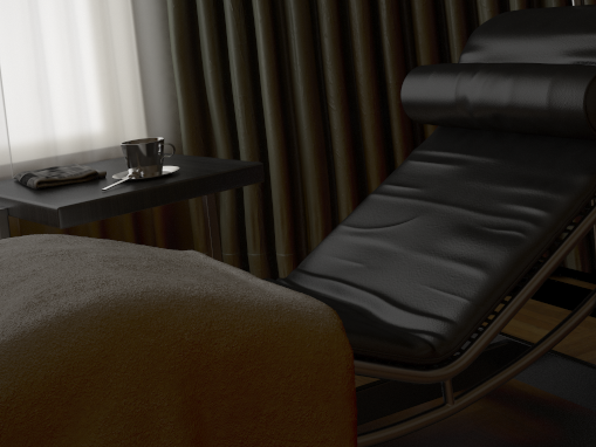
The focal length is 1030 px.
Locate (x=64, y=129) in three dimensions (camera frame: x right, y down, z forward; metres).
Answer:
(-0.72, -0.29, 3.19)

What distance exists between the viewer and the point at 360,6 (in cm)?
300

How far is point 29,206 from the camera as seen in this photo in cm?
217

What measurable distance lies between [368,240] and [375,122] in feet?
3.52

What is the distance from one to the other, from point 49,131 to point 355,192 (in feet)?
3.07

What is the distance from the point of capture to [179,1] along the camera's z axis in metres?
3.15

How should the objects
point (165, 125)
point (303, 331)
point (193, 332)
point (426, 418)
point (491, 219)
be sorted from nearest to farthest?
point (193, 332) < point (303, 331) < point (426, 418) < point (491, 219) < point (165, 125)

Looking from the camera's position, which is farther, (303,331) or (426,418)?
(426,418)

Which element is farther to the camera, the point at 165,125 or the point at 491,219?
the point at 165,125

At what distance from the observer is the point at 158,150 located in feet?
7.50

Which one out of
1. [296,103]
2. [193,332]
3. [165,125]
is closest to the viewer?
[193,332]

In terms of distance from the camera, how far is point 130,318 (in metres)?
1.38

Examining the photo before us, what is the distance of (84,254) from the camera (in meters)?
1.68

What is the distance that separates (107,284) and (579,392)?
938mm

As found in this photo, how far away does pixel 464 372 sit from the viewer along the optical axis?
80.3 inches

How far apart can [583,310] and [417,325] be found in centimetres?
29

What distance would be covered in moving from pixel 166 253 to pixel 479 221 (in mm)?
564

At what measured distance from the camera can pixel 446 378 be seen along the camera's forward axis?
5.42ft

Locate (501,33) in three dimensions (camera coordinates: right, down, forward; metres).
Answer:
(0.44, -0.40, 2.18)

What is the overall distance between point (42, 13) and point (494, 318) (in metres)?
1.93

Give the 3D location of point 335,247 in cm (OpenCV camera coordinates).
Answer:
(8, 5, 211)

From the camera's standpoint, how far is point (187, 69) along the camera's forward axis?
10.5 ft

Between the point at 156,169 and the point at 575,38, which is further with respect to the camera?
the point at 156,169
